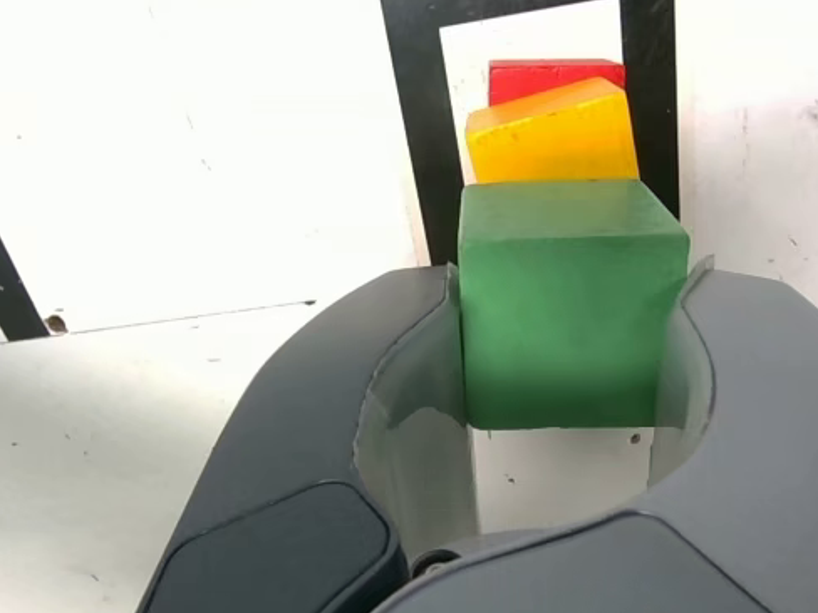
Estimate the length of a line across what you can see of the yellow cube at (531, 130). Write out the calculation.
Real size ≈ 4.0 cm
Edge pixels: (466, 133), (630, 127)
Size in pixels = √((630 - 466)² + (133 - 127)²) = 164 px
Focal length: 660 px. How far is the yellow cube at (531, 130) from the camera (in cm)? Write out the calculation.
Depth = focal length × real size / size in pixels = 660 × 4.0 / 164 = 16.1 cm
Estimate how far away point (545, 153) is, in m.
0.159
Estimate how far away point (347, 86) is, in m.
0.232
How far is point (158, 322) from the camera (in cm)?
27.5
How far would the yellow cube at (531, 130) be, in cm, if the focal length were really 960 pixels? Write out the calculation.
Depth = focal length × real size / size in pixels = 960 × 4.0 / 164 = 23.4 cm
